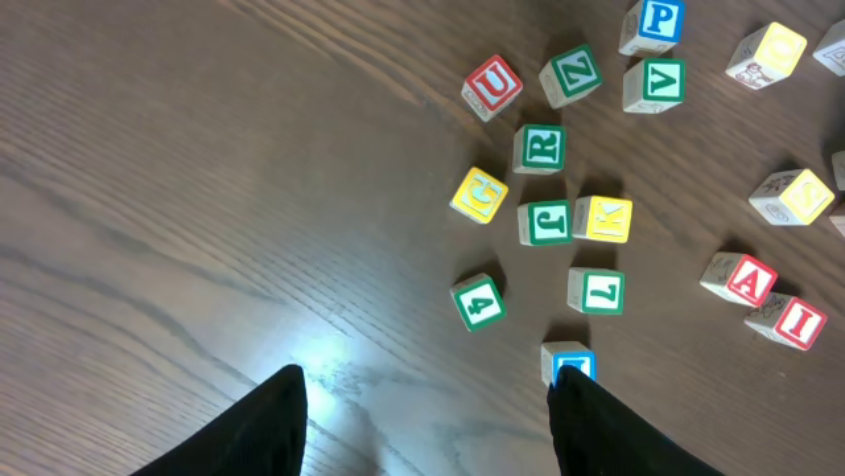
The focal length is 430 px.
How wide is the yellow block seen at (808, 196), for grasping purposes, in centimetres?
3.1

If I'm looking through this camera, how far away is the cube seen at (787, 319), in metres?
0.305

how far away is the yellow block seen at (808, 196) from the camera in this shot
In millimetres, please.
303

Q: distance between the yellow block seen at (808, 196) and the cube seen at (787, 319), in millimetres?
89

